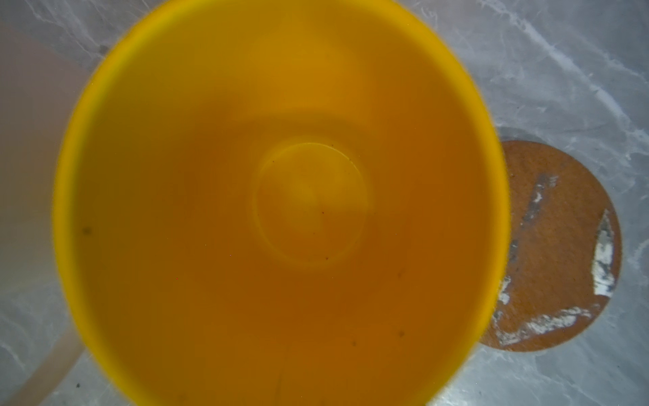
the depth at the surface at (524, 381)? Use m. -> 0.137 m.
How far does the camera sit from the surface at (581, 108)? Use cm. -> 13.6 cm.
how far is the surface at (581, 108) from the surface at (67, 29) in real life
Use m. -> 0.337 m.
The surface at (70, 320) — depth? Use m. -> 0.156 m.
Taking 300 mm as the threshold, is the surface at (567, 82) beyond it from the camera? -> No.
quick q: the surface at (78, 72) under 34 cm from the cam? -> Yes.
